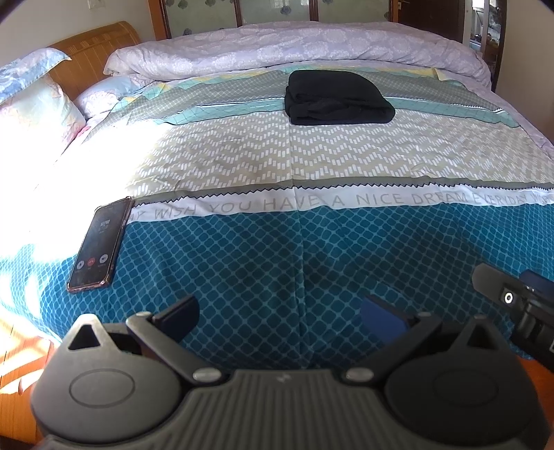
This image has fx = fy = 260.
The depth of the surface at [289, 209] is 307 mm.
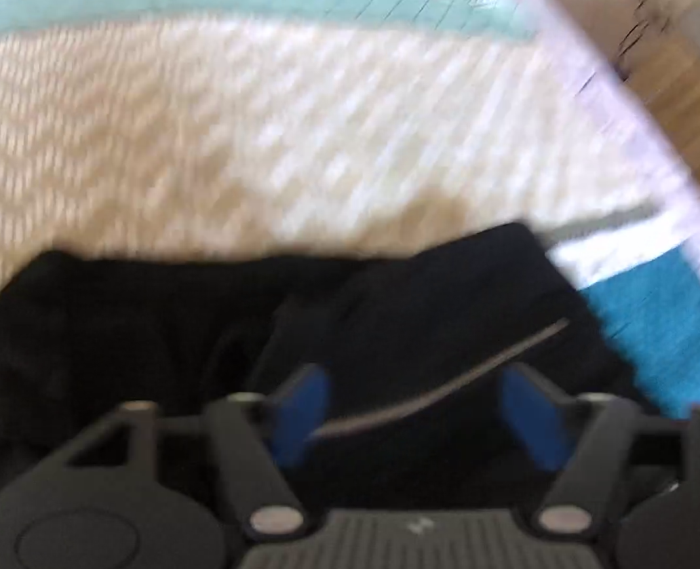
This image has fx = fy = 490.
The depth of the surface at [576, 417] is 94 mm.
